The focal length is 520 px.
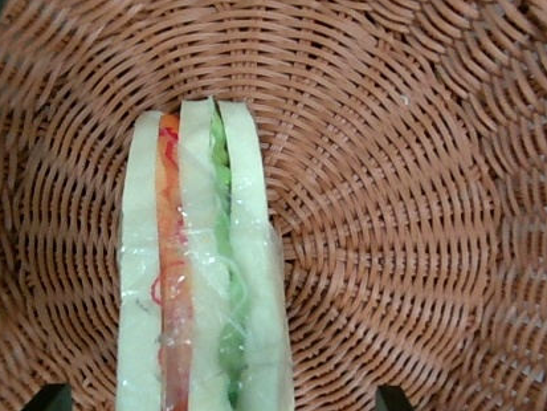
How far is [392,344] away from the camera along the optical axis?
22.5 cm

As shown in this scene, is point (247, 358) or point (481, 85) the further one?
point (481, 85)

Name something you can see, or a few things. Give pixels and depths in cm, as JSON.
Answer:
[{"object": "reddish-brown wicker basket", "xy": [474, 169], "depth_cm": 21.8}, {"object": "sandwich", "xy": [203, 300], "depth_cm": 15.0}]

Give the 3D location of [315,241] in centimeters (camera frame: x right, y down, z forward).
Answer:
(1.8, 1.6, 22.2)

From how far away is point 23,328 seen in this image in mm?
238

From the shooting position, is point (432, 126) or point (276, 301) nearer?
point (276, 301)

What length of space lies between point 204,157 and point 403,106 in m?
0.091

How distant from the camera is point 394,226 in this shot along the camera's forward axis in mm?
218

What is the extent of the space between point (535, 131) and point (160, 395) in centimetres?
16.1

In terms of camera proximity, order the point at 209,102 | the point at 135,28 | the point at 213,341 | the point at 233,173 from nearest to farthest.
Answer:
the point at 213,341, the point at 233,173, the point at 209,102, the point at 135,28

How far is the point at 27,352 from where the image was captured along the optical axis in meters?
0.235

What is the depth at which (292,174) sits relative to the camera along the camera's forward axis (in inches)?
8.66

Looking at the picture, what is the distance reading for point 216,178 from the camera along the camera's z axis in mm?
171

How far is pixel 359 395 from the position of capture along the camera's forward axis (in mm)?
234

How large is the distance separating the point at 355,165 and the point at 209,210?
0.251 feet

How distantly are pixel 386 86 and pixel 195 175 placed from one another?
9.3 centimetres

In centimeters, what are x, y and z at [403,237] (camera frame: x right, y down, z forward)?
(5.5, 1.4, 21.9)

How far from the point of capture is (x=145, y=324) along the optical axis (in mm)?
145
